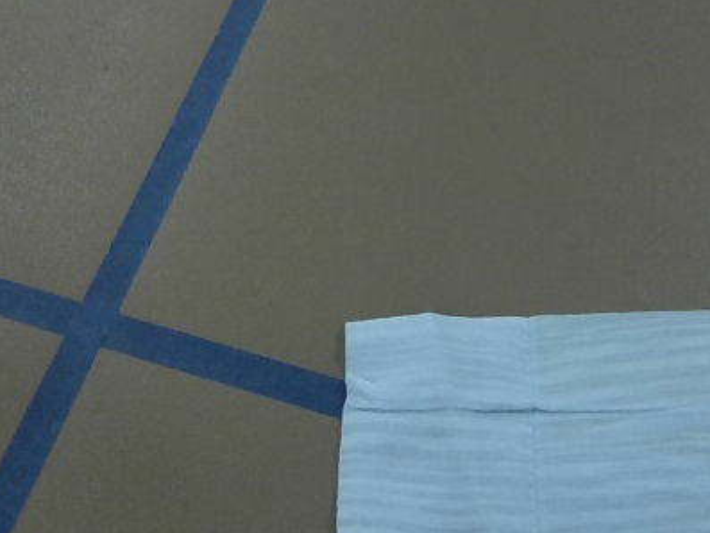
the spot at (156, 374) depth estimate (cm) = 21
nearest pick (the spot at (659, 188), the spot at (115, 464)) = spot at (115, 464)
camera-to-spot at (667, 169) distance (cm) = 25
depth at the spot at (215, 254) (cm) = 23
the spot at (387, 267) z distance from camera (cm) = 23
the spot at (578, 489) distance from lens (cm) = 20
